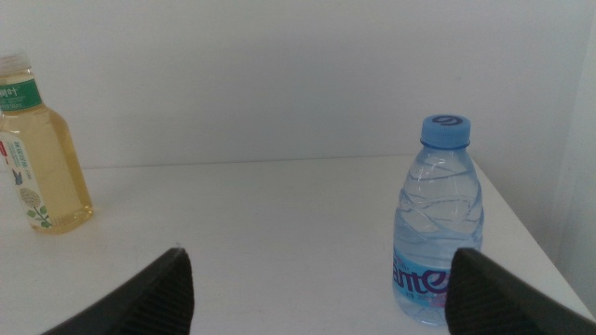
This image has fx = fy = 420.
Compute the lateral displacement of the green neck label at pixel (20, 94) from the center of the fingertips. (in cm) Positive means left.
+29.7
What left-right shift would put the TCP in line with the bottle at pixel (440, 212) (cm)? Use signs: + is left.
-9.0
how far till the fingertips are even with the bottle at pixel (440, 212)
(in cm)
16.1
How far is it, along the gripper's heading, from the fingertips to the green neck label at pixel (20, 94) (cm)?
33.6
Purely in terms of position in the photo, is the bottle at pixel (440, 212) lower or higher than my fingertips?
higher
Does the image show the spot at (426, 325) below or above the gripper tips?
below
